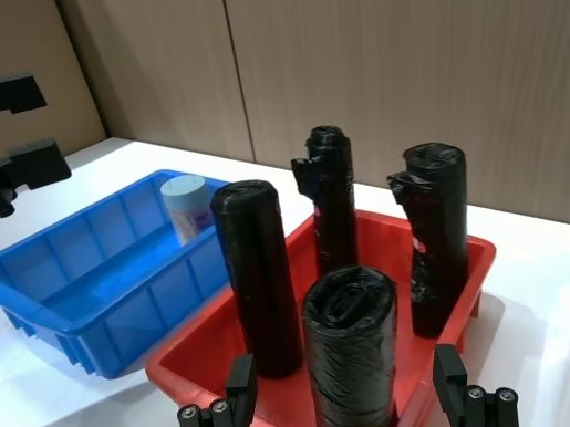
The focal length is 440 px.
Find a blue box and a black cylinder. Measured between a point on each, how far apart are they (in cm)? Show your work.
Blue box: at (104, 281), depth ≈ 47.8 cm
Black cylinder: at (244, 206), depth ≈ 27.6 cm
Difference across the image ≈ 21.0 cm
Depth difference = 47.8 − 27.6 = 20.2 cm
Distance = √(difference across the image² + depth difference²) = √(21.0² + 20.2²) = 29.1 cm
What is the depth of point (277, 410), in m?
0.332
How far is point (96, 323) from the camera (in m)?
0.331
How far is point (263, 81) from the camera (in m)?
0.634
